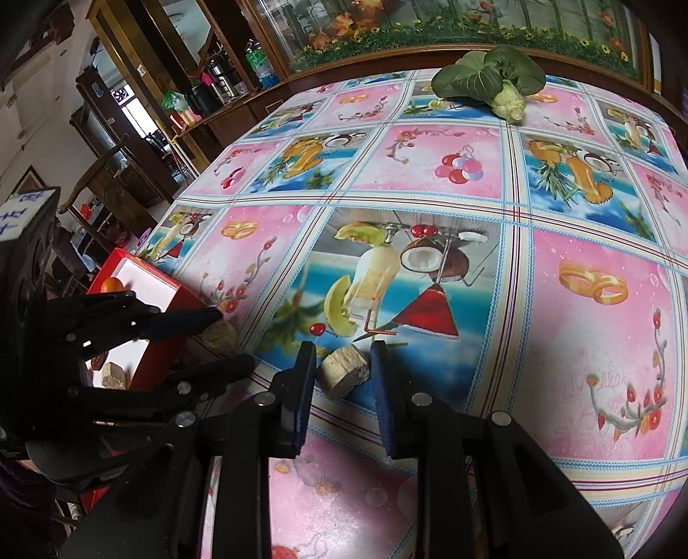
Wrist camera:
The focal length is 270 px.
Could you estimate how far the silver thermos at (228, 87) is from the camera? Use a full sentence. The camera sees the silver thermos at (228, 87) at a depth of 125.5cm.
